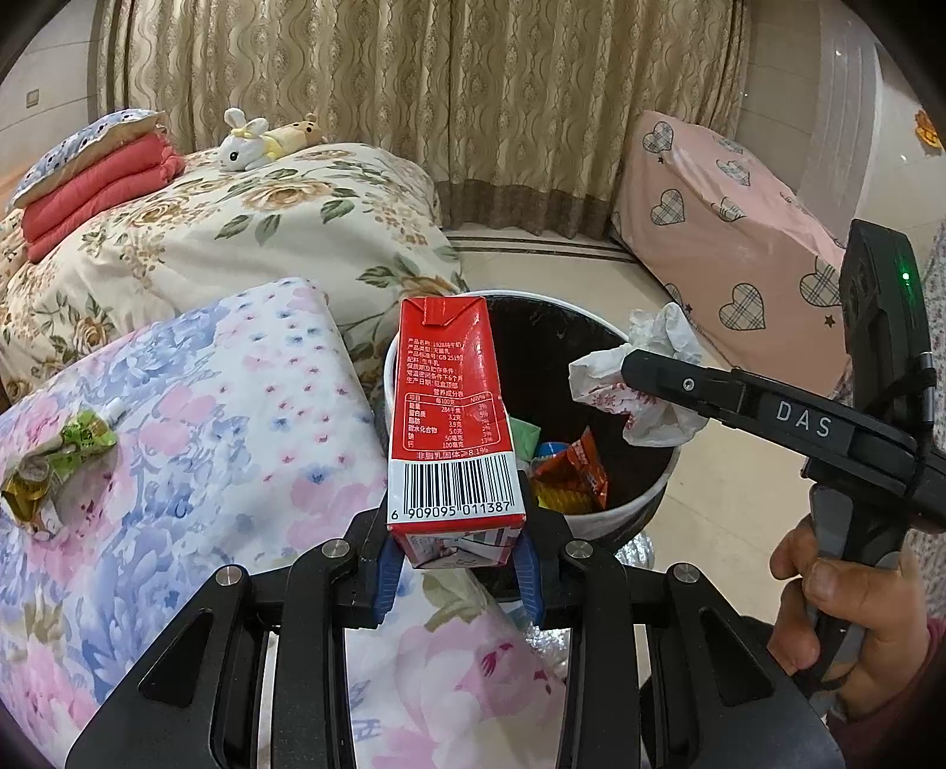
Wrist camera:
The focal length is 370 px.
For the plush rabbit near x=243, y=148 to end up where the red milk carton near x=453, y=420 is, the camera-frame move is 561 mm to the right, 644 mm down and 593 mm back.
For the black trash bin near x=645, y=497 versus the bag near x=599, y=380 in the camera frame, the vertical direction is down.
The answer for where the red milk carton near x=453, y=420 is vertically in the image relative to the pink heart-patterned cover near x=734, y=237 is down.
